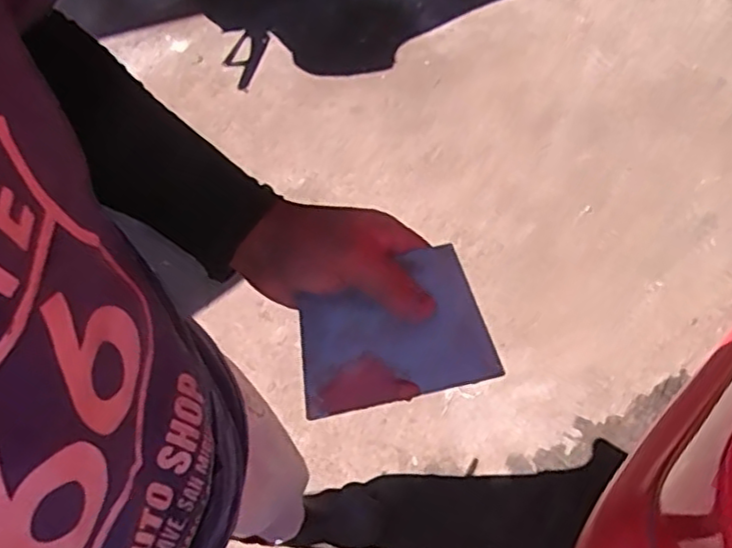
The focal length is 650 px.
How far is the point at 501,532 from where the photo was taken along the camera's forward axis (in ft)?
3.93

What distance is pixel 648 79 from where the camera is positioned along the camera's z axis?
1697 mm

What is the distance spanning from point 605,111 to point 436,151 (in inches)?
19.38

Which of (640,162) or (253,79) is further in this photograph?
(253,79)

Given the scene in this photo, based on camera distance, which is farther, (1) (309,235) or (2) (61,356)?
(1) (309,235)

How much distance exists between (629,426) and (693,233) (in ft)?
1.65

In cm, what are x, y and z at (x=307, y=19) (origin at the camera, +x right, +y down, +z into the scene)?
(-18.0, -79.4, 204.0)

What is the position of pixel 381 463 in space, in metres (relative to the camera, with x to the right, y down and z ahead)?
(0.030, 0.368, 1.269)

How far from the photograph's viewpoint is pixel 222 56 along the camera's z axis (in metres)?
1.88

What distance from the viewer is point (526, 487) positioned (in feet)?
4.04

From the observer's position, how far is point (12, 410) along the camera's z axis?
0.23m

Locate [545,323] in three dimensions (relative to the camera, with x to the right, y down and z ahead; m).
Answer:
(0.379, 0.105, 1.375)

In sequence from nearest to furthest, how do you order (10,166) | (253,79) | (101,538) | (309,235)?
(10,166) → (101,538) → (309,235) → (253,79)

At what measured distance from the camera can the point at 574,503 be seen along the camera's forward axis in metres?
1.20

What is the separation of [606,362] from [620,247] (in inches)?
11.16

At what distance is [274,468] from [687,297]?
1.04 m

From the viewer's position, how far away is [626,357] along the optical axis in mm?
1346

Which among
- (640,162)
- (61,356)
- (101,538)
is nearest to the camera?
(61,356)

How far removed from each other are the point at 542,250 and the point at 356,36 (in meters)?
0.98

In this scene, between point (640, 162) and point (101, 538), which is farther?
point (640, 162)

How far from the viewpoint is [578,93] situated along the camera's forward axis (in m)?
1.71

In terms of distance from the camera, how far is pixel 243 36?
187.5cm

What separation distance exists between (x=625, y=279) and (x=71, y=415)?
1363 mm
